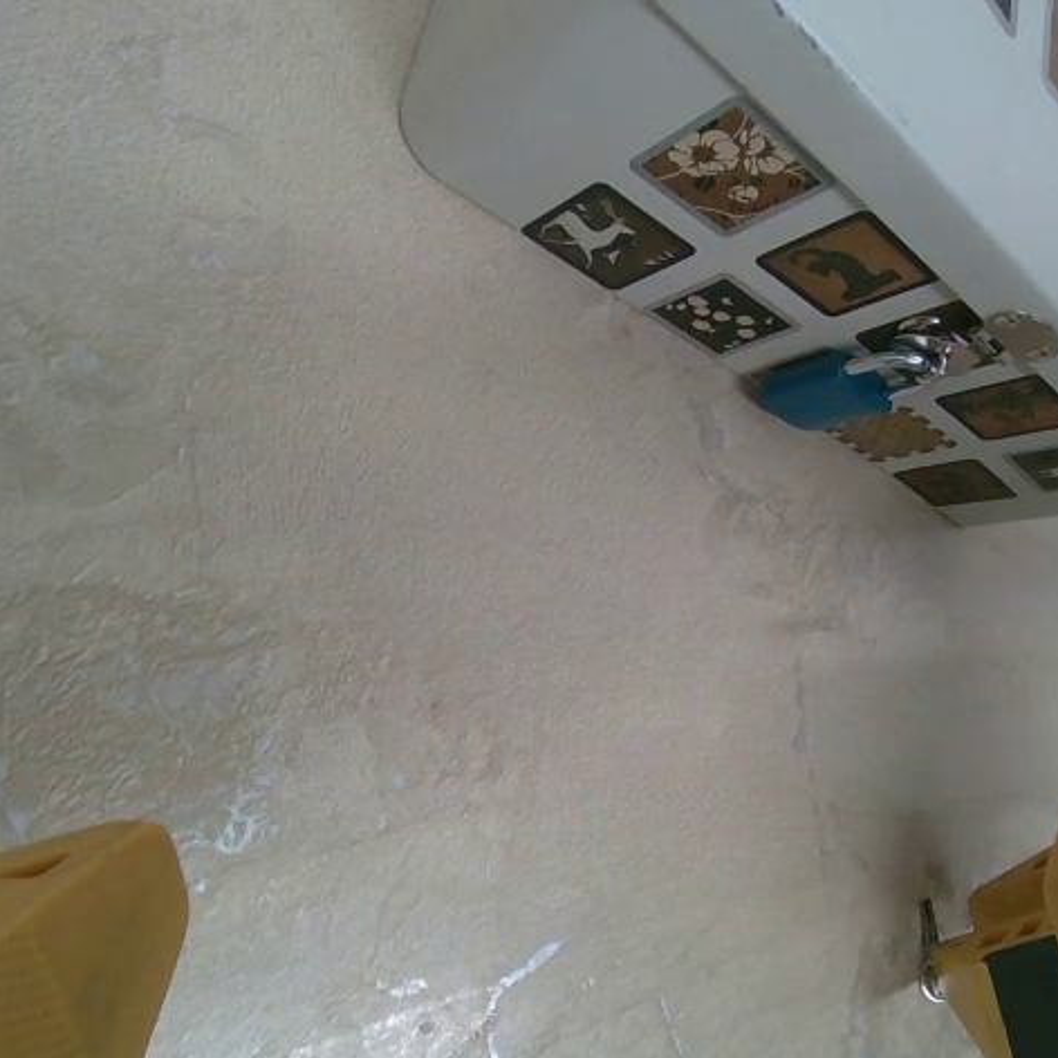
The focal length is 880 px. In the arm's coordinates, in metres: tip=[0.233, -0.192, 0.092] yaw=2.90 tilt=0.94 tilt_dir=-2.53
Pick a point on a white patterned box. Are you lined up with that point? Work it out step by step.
White patterned box: at (563, 113)
Going straight down, the gripper lands at: (306, 795)
Error right in the picture ~ 0.021 m
Error up in the picture ~ 0.119 m
Picture right, in the arm's axes = (cos(yaw), sin(yaw)) = (cos(2.90), sin(2.90)) = (-0.971, 0.239)
Picture up, in the arm's axes = (-sin(yaw), cos(yaw)) = (-0.239, -0.971)
Move = error right * picture right + error up * picture up = 0.021 * (-0.971, 0.239) + 0.119 * (-0.239, -0.971) = (-0.049, -0.111) m
Target = tip + move = (0.233, -0.192) + (-0.049, -0.111) = (0.184, -0.303) m
Distance to move = sqrt((-0.049)**2 + (-0.111)**2) = 0.121 m
Lined up (within 0.02 m)? 0.121 >= 0.02, so no
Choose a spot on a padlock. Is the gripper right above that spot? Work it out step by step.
Padlock: at (821, 386)
Going straight down, the gripper lands at: (306, 795)
Error right in the picture ~ 0.114 m
Error up in the picture ~ 0.095 m
Picture right, in the arm's axes = (cos(yaw), sin(yaw)) = (cos(2.90), sin(2.90)) = (-0.971, 0.239)
Picture up, in the arm's axes = (-sin(yaw), cos(yaw)) = (-0.239, -0.971)
Move = error right * picture right + error up * picture up = 0.114 * (-0.971, 0.239) + 0.095 * (-0.239, -0.971) = (-0.133, -0.065) m
Target = tip + move = (0.233, -0.192) + (-0.133, -0.065) = (0.100, -0.257) m
Distance to move = sqrt((-0.133)**2 + (-0.065)**2) = 0.148 m
Lined up (within 0.02 m)? 0.148 >= 0.02, so no
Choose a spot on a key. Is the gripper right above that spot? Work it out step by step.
Key: at (926, 951)
Going straight down, the gripper lands at: (306, 795)
Error right in the picture ~ 0.194 m
Error up in the picture ~ -0.056 m
Picture right, in the arm's axes = (cos(yaw), sin(yaw)) = (cos(2.90), sin(2.90)) = (-0.971, 0.239)
Picture up, in the arm's axes = (-sin(yaw), cos(yaw)) = (-0.239, -0.971)
Move = error right * picture right + error up * picture up = 0.194 * (-0.971, 0.239) + (-0.056) * (-0.239, -0.971) = (-0.175, 0.101) m
Target = tip + move = (0.233, -0.192) + (-0.175, 0.101) = (0.058, -0.091) m
Distance to move = sqrt((-0.175)**2 + 0.101**2) = 0.202 m
Lined up (within 0.02 m)? 0.202 >= 0.02, so no
